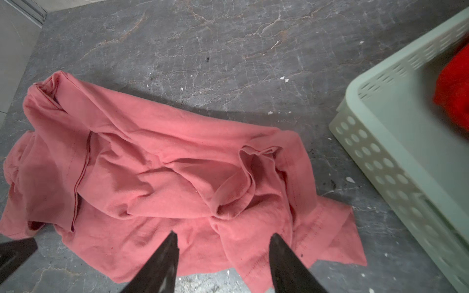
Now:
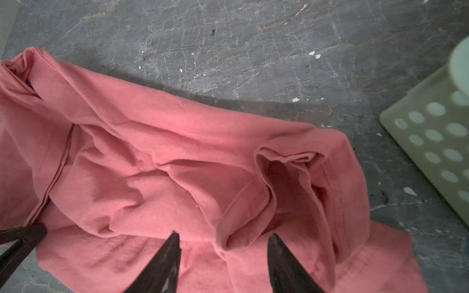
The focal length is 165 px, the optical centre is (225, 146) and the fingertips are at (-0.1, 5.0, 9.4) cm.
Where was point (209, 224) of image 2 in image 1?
[206, 204]
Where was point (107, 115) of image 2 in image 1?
[122, 125]
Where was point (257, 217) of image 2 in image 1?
[241, 197]
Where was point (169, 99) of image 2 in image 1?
[172, 111]
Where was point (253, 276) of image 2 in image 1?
[238, 241]
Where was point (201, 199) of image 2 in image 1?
[199, 186]
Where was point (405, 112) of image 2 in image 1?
[339, 122]
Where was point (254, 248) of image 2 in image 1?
[239, 219]
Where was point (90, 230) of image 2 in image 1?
[112, 214]
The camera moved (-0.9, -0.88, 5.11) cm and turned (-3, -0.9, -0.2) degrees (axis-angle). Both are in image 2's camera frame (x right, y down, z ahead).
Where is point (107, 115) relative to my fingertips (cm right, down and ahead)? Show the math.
Match in image 1: (122, 125)
Lens distortion: small
Without the rotation = (122, 125) rotated by (3, 0.9, 0.2) degrees = (125, 116)
Parallax in x = 125 - 107 = 18 px
Pixels from centre = 125 - 225 = -100 px
Depth = (focal length × move right - pixels from centre × move ahead) / parallax = (165 × (-0.9) - (-100) × 5.11) / 18 = (-148.5 - (-511)) / 18 = 362.5 / 18 = 20.1 cm
Right of the camera ≈ -14.3 cm
Down from the camera ≈ -3.5 cm
Offset = (right, down, depth) - fingertips = (-14.3, -3.5, 20.1) - (-0.1, 5.0, 9.4) = (-14.2, -8.5, 10.7) cm
Is that point where the fingertips would close? no
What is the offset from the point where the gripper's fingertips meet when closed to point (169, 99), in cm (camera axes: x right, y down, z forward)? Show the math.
Match in image 1: (172, 111)
Lens distortion: small
Without the rotation = (172, 111) rotated by (3, 0.9, 0.2) degrees = (174, 102)
Parallax in x = 174 - 169 = 5 px, too small to triangulate
Depth ≈ 19.1 cm
Right of the camera ≈ -6.5 cm
Down from the camera ≈ -5.0 cm
Offset = (right, down, depth) - fingertips = (-6.5, -5.0, 19.1) - (-0.1, 5.0, 9.4) = (-6.4, -10.0, 9.7) cm
Is that point where the fingertips would close? no
